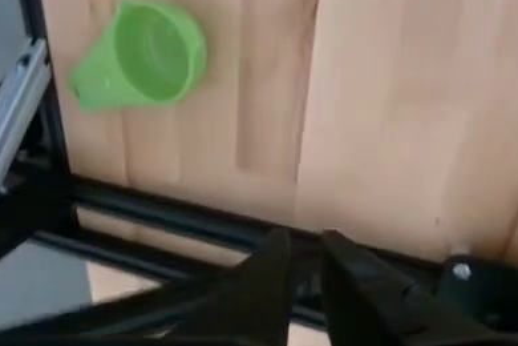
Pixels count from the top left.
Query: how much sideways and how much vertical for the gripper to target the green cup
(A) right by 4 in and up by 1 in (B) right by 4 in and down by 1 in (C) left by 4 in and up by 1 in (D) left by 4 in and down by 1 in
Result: C
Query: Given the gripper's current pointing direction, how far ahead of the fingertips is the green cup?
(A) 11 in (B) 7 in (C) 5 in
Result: B
